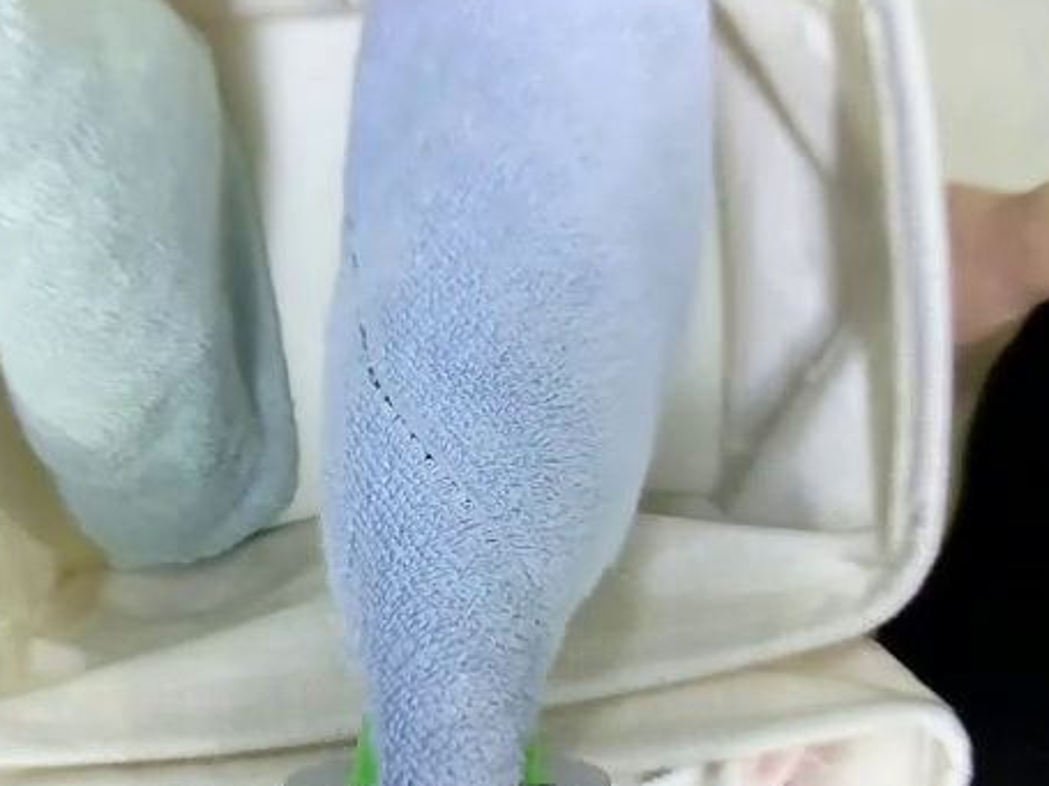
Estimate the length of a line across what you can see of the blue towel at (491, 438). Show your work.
Physical span ≈ 5.5 cm
Opposite edges: (329, 421), (648, 455)
Span in the image = √((648 - 329)² + (455 - 421)²) = 321 px
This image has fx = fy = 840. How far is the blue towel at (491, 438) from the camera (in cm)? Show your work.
Distance = focal length · physical span / span in the image = 840 · 5.5 / 321 = 14.4 cm
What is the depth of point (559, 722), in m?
0.19
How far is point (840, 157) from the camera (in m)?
0.22
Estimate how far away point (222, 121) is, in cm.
24.6
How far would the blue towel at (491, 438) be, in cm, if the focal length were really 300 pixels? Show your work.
Distance = focal length · physical span / span in the image = 300 · 5.5 / 321 = 5.1 cm
